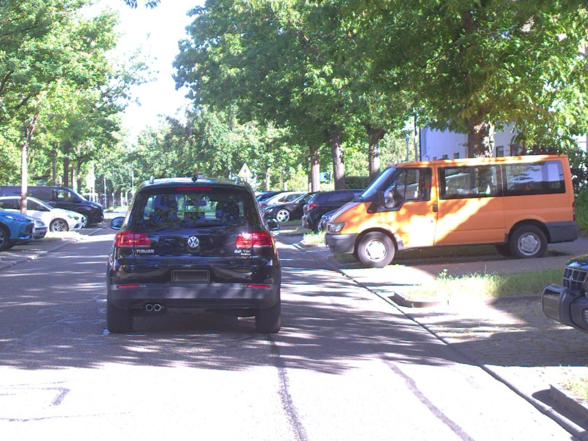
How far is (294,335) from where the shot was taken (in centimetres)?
1488

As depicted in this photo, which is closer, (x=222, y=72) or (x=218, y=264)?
(x=218, y=264)

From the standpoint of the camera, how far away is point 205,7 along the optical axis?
6117 cm

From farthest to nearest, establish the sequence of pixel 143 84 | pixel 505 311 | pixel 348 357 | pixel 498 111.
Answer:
pixel 143 84 → pixel 498 111 → pixel 505 311 → pixel 348 357

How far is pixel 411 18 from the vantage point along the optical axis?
31426mm

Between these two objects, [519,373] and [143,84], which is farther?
[143,84]

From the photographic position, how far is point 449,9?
31.5 metres

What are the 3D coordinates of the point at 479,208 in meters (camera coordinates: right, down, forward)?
(3.54, -0.22, 27.53)

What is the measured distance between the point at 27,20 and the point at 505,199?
13.3 meters

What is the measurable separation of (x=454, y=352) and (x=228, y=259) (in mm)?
2382

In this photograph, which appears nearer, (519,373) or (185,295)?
(519,373)

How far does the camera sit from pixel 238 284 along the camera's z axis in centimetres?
1406

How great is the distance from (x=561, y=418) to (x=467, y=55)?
22036mm

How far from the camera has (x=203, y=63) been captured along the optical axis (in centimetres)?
6433

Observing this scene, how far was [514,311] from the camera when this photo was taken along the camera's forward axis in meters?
17.0

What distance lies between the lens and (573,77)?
99.7 feet

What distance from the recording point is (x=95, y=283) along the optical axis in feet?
75.0

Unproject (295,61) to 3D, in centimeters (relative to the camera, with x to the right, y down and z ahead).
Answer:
(4, -553, 5025)

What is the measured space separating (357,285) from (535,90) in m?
7.88

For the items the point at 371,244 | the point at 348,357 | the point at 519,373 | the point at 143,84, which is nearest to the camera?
the point at 519,373

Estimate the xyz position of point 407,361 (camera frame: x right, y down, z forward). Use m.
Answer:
(1.00, 1.23, 12.63)

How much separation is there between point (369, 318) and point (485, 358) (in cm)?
387

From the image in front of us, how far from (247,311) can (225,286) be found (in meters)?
0.75
